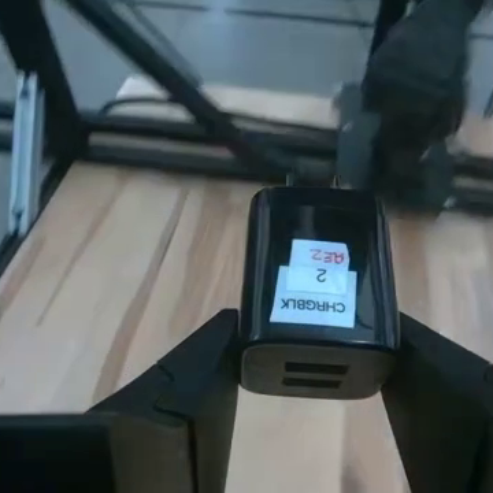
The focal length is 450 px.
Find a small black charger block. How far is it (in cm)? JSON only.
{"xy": [321, 306], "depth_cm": 8.3}
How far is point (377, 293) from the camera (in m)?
0.086
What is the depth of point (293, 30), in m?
2.344
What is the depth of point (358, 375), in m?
0.090
